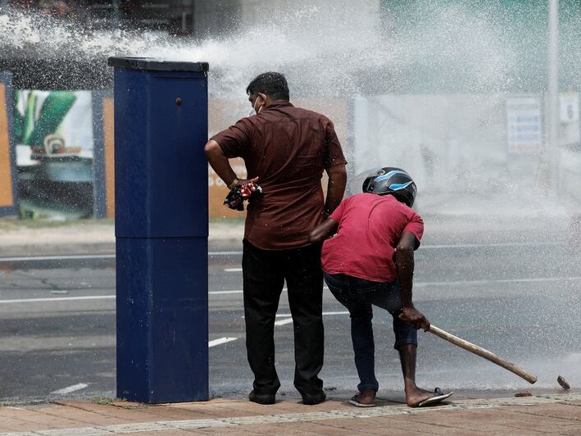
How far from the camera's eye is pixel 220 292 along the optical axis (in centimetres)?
2721

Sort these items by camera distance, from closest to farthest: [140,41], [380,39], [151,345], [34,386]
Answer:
[151,345] < [34,386] < [380,39] < [140,41]

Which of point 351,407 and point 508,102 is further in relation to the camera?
point 508,102

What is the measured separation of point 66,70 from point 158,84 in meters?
33.7

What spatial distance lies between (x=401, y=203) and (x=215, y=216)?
3013 cm

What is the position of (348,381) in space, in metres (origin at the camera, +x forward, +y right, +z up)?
(16.05, 0.38, -1.07)

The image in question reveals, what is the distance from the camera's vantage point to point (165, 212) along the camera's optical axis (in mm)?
13113

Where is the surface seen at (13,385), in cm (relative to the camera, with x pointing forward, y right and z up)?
(1627, -183, -111)

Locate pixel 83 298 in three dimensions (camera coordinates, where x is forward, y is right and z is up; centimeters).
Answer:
(2603, -218, -85)

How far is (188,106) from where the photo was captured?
520 inches

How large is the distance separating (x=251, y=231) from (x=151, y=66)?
1.08 meters

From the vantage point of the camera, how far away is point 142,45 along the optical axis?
44.6m

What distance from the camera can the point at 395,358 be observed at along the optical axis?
1807cm

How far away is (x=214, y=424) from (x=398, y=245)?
67.3 inches

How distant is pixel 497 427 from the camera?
1157 cm

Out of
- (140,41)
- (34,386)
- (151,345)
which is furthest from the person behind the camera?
(140,41)

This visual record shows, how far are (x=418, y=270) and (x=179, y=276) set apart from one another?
1752 cm

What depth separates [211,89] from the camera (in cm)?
3366

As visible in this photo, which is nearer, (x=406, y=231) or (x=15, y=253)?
(x=406, y=231)

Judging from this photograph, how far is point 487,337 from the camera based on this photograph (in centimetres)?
1968

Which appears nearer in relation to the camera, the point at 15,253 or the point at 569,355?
the point at 569,355

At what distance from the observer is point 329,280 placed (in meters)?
13.4

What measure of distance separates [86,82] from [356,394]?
32654 millimetres
